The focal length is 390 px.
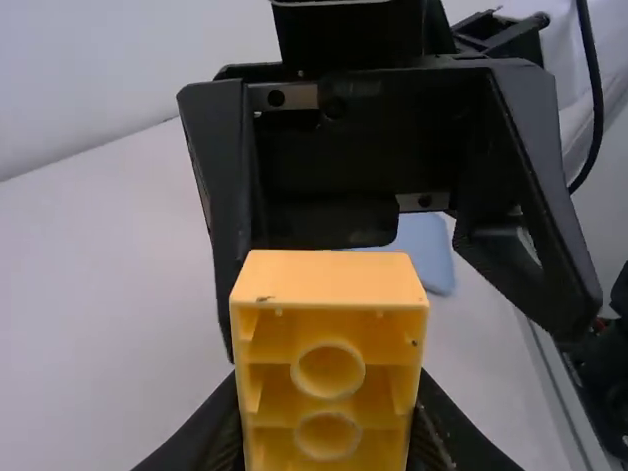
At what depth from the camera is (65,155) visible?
0.543 meters

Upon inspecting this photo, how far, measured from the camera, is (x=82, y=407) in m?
0.273

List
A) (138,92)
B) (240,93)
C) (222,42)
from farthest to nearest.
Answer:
(222,42) > (138,92) > (240,93)

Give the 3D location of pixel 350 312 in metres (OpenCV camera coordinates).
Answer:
(0.006, 0.013, 0.065)

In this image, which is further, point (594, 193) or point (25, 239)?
point (594, 193)

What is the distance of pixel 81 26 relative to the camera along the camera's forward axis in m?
0.487

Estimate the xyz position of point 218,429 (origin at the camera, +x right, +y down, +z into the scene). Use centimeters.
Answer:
(-1.5, 3.1, 6.2)

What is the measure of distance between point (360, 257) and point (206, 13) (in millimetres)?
809

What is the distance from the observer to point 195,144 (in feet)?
0.343

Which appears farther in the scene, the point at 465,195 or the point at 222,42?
the point at 222,42

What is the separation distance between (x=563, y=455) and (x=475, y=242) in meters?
0.386

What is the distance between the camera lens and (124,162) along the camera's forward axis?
0.563m

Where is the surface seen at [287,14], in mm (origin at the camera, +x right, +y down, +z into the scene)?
(-8, -71, 125)

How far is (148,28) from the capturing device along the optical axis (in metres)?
0.603

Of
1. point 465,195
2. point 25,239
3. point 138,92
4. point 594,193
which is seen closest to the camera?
point 465,195

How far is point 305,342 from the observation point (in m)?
0.067

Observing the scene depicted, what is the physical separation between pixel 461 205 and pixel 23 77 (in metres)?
0.508

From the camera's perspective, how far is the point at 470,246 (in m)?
0.135

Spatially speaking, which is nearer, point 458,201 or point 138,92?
point 458,201

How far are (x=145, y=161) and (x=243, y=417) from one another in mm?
584

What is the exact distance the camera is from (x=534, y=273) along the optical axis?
0.330 ft

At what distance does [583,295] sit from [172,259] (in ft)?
1.341

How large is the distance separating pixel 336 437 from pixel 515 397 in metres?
0.442
